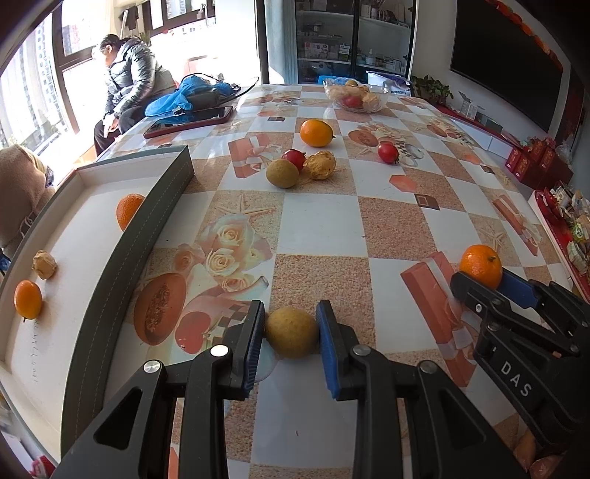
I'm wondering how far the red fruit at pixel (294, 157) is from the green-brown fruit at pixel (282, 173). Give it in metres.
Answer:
0.028 m
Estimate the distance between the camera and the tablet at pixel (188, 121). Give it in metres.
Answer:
0.310 m
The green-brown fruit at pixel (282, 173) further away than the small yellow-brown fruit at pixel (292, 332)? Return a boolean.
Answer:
true
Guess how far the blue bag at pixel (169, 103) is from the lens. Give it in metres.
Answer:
0.347 m
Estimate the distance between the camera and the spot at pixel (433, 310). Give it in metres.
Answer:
0.124 m
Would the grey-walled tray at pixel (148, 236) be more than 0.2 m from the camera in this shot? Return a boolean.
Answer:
false
